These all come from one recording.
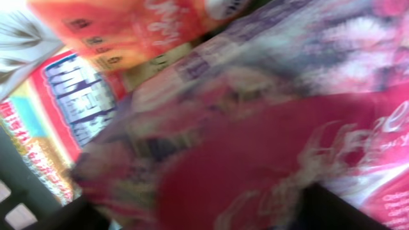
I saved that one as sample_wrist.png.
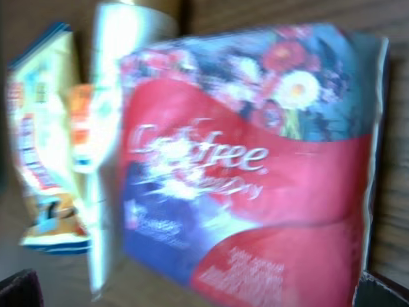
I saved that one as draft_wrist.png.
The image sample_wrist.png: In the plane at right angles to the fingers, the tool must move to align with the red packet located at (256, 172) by two centimetres right and three centimetres up.
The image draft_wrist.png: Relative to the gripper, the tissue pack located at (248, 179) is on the right.
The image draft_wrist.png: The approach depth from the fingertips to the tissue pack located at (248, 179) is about four centimetres.
